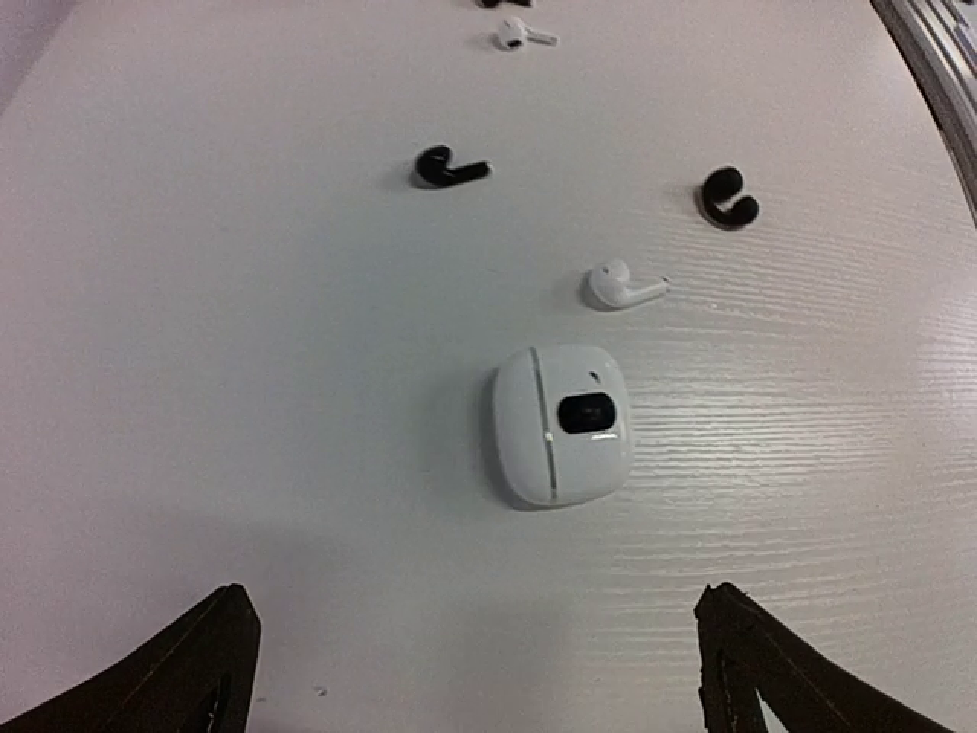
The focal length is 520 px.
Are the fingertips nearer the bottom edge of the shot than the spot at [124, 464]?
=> yes
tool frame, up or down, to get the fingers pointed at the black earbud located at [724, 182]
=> up
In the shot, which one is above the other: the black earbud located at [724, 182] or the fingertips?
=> the black earbud located at [724, 182]
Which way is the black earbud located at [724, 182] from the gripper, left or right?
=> right
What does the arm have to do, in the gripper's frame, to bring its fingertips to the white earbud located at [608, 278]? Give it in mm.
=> right by 50 mm, then up by 34 mm, then forward by 122 mm
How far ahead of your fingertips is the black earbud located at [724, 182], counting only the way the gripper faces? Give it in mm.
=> 150 mm
